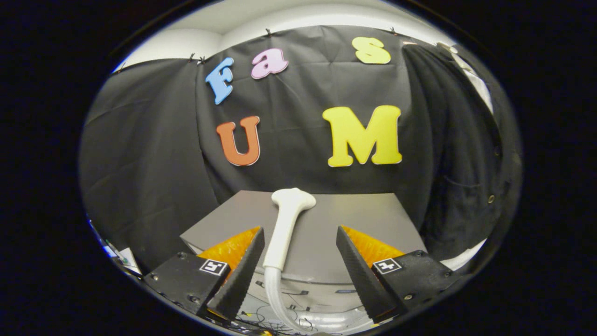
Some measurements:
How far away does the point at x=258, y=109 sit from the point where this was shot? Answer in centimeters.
69cm
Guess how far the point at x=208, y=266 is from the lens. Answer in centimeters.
6cm
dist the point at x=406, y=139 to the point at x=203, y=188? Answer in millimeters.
1242mm
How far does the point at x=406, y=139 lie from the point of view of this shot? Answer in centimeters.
60cm
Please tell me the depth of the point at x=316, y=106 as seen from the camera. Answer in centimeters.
65cm
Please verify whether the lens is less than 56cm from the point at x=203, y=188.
No
